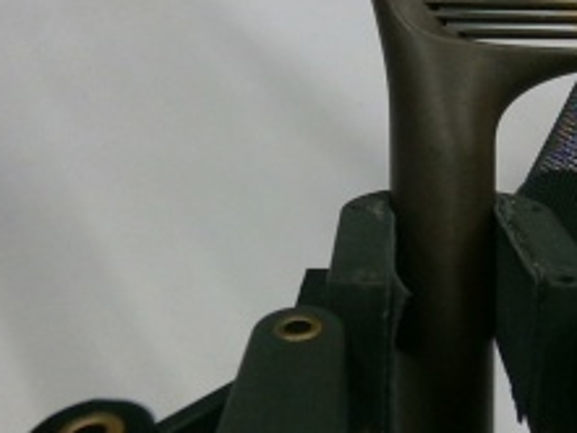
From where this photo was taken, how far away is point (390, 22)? 3.2 in
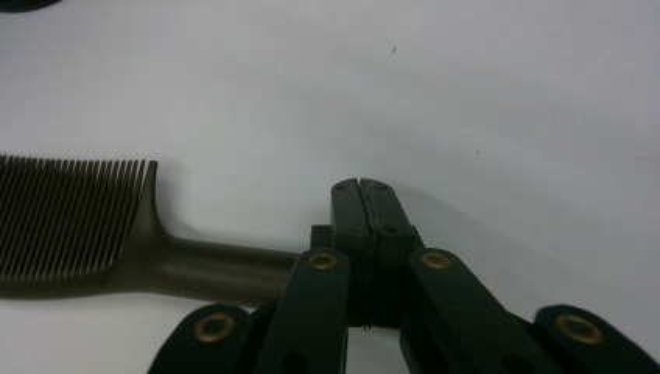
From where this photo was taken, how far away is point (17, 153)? 5.3 in
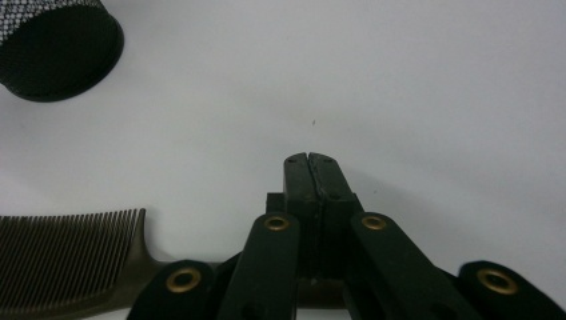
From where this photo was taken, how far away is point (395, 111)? 6.4 in
